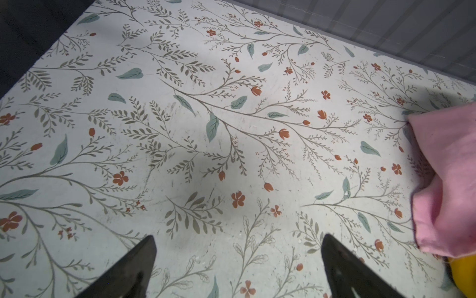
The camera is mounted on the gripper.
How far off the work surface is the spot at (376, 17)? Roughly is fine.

29 mm

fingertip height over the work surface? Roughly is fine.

87 mm

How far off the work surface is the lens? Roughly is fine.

192 mm

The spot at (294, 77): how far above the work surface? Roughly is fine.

0 mm

